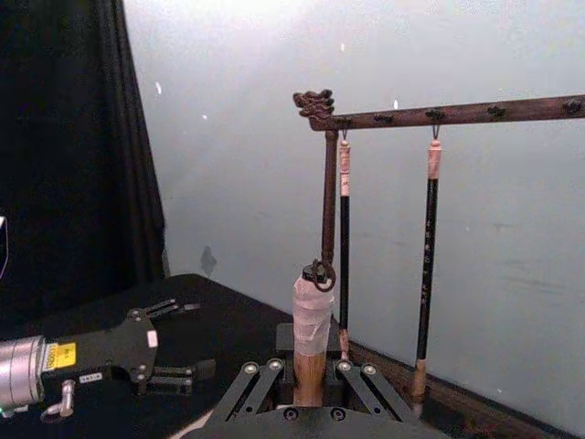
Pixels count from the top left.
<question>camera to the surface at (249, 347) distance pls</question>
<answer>The estimated depth of the surface at (249, 347) from the camera is 0.570 metres.</answer>
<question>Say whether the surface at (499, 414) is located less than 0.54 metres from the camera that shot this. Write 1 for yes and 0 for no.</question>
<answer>1</answer>
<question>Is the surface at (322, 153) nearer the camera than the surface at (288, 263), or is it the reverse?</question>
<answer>Of the surface at (322, 153) and the surface at (288, 263), nearest the camera position is the surface at (322, 153).</answer>
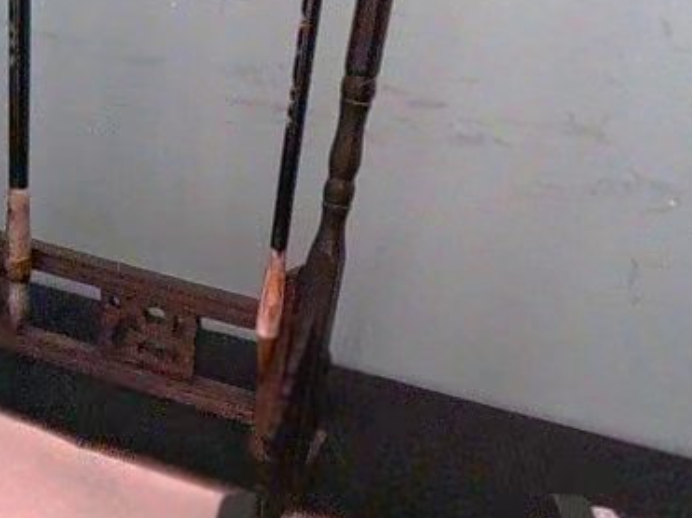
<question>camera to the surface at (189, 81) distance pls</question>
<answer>The estimated depth of the surface at (189, 81) from the camera is 0.471 metres.</answer>
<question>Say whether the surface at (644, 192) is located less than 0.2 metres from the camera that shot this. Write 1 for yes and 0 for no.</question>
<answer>0</answer>
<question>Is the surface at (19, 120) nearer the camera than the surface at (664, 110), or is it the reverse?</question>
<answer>Of the surface at (19, 120) and the surface at (664, 110), nearest the camera position is the surface at (19, 120).</answer>
